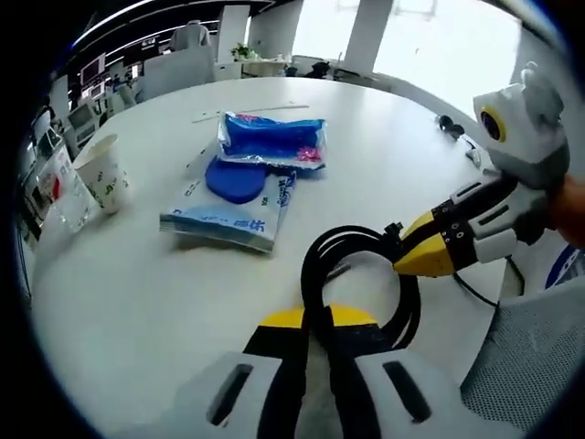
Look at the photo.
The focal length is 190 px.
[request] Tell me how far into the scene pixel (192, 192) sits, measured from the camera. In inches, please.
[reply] That's 6.8 in.
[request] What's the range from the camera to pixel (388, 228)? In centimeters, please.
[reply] Depth: 16.2 cm.
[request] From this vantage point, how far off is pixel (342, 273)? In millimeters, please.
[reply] Roughly 157 mm.
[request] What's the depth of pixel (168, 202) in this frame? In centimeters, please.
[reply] Its depth is about 17.1 cm.
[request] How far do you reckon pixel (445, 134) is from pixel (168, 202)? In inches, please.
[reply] It comes to 40.7 in.
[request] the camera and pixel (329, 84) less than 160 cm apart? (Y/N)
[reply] Y
